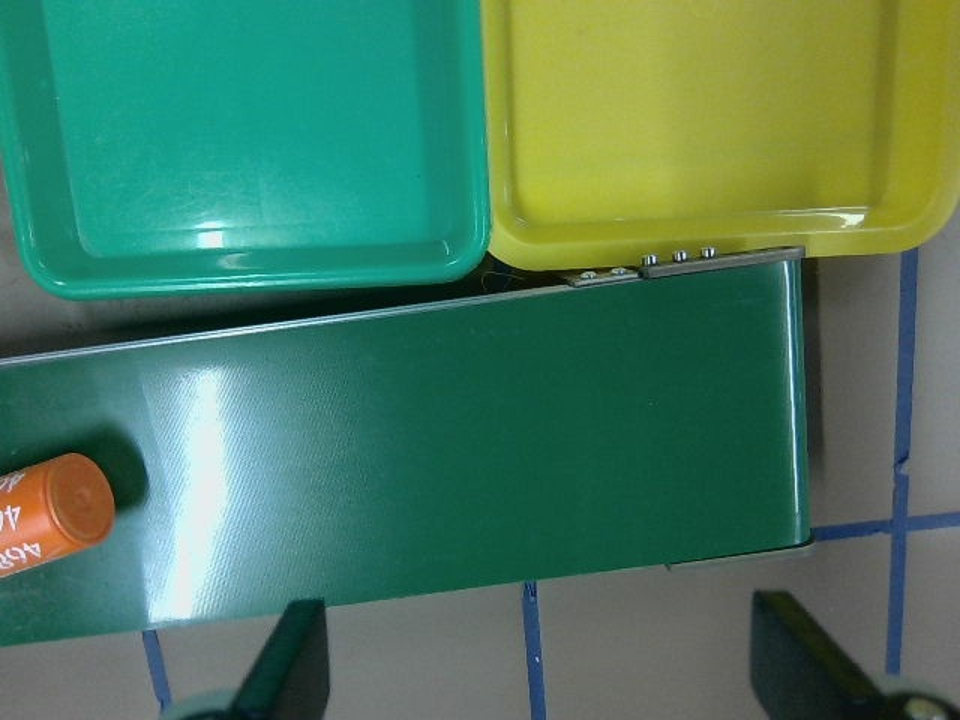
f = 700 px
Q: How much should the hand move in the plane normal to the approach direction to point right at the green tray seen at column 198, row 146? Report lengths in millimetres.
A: Left: 168mm, then up: 149mm.
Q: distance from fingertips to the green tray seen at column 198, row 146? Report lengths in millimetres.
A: 327mm.
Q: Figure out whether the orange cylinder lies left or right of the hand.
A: Left.
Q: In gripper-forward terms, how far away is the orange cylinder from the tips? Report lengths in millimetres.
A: 165mm.
